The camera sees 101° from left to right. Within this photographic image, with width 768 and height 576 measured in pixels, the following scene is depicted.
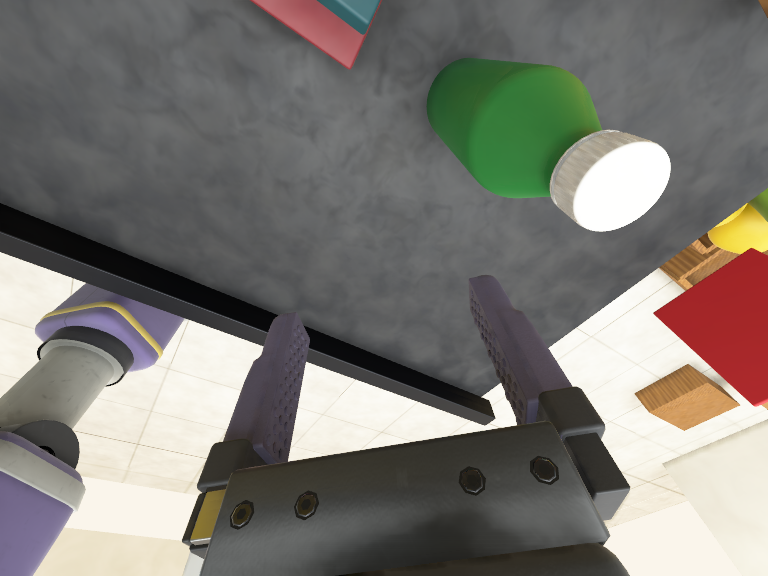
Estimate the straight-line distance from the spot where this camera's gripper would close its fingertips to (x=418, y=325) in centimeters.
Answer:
36.4

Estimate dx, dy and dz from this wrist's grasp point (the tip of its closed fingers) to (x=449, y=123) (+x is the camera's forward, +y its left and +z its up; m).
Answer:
(0.091, -0.045, 0.124)

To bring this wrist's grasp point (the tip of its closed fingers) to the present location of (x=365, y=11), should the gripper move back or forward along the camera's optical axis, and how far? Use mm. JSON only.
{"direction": "forward", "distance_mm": 35}

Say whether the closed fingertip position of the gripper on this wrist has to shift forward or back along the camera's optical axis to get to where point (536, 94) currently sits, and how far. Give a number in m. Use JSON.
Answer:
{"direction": "forward", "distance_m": 0.021}

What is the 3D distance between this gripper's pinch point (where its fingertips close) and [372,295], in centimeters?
31.7

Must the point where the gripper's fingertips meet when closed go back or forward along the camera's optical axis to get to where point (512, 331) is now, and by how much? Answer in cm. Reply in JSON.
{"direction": "back", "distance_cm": 3.4}

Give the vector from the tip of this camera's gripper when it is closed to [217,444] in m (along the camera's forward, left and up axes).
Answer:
(-0.047, 0.044, -0.032)

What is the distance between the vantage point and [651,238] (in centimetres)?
41.3

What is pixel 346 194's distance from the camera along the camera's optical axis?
1.170 ft

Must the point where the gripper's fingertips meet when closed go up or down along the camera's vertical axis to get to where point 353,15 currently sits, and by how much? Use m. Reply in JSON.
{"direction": "up", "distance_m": 0.151}

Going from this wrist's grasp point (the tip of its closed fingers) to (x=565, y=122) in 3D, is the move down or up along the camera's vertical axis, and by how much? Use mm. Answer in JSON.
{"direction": "up", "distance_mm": 81}

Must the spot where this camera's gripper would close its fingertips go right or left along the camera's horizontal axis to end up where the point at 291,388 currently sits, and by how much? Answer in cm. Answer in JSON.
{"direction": "left", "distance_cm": 3.2}

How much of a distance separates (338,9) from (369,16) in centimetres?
1.7

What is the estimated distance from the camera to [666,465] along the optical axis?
297.9cm

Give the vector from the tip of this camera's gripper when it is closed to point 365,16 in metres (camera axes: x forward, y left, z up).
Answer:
(0.035, 0.010, 0.151)

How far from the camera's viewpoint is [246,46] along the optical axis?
0.273m

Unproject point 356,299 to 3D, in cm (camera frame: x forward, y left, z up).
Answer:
(45.0, 3.9, -1.6)

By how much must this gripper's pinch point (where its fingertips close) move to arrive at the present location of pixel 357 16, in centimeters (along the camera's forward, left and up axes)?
(3.5, 1.4, 15.1)
